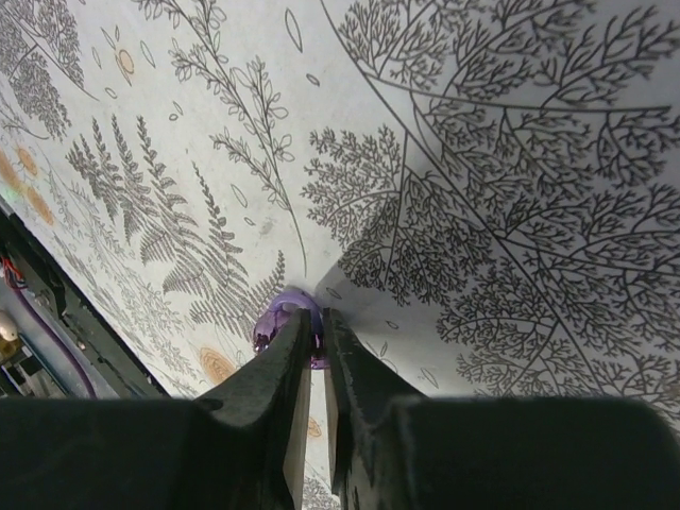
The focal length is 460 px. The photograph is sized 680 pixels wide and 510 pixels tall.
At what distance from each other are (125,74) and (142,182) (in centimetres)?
4.6

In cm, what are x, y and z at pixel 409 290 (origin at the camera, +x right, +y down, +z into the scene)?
(1.8, 1.0, 12.4)

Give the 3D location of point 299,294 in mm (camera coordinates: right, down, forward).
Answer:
(-14, 14, 156)

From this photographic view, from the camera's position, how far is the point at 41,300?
16.12 inches

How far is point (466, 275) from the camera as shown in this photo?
0.359 feet

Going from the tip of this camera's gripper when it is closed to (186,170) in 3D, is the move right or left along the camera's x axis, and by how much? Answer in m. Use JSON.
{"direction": "left", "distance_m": 0.047}

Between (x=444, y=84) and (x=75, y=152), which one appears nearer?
(x=444, y=84)

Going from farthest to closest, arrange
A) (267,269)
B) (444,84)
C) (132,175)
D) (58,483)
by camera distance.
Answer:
(132,175) → (267,269) → (444,84) → (58,483)

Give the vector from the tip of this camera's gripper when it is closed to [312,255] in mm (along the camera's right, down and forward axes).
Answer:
(-1, -20, -7)

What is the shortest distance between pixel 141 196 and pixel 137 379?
0.229 meters

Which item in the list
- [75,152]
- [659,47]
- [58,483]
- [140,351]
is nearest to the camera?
[58,483]

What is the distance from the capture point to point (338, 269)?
0.450ft

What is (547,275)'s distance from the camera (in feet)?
0.317

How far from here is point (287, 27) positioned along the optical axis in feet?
0.340

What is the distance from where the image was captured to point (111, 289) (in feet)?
0.940

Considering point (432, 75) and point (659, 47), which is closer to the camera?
point (659, 47)

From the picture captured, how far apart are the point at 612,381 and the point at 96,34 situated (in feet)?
0.595

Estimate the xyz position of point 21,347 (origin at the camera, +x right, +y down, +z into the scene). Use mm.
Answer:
(-549, 160, 760)

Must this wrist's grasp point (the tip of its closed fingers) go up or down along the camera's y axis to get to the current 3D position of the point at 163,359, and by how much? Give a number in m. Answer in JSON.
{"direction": "down", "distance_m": 0.048}

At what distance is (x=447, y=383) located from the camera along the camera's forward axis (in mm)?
133

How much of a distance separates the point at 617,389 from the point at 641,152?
53 millimetres

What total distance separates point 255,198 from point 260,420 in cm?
9.4

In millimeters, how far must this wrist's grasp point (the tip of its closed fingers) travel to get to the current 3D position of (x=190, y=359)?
143

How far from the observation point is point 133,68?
14.9 centimetres

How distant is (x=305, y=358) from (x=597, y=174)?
0.086 meters

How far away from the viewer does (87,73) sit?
0.168 m
